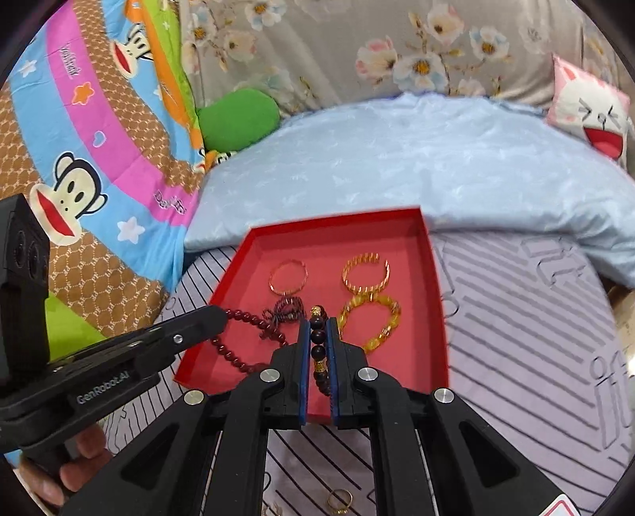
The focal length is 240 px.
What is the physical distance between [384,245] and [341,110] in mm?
763

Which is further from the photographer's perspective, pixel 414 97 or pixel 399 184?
pixel 414 97

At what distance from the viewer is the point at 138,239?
40.2 centimetres

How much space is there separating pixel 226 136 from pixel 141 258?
23.85 inches

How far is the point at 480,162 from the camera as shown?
1.151 feet

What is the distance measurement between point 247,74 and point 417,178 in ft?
3.019

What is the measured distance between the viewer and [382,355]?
0.698 ft

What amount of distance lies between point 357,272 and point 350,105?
836 millimetres

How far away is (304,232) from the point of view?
1.114 feet

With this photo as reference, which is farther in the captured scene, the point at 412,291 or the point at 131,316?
the point at 131,316

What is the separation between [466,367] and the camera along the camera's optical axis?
0.176 m

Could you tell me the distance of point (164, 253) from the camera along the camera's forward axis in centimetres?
42.1

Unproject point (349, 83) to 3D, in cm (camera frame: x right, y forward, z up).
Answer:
(12.2, 77.8, 73.2)

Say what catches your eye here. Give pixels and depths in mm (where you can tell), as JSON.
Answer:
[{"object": "light blue quilt", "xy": [417, 158], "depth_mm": 403}, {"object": "pink pillow", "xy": [591, 107]}, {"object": "cartoon blanket", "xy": [79, 158]}, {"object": "small dark bead strand", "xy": [288, 307]}, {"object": "green cushion", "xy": [238, 119], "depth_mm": 790}, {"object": "gold cuff", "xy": [366, 274], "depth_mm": 290}]

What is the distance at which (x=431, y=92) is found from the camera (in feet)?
2.383

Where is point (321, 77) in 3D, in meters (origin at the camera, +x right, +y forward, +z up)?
(0.008, 0.767, 0.759)

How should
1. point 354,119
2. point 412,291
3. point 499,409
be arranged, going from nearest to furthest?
1. point 499,409
2. point 412,291
3. point 354,119

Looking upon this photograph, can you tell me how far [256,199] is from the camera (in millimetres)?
444
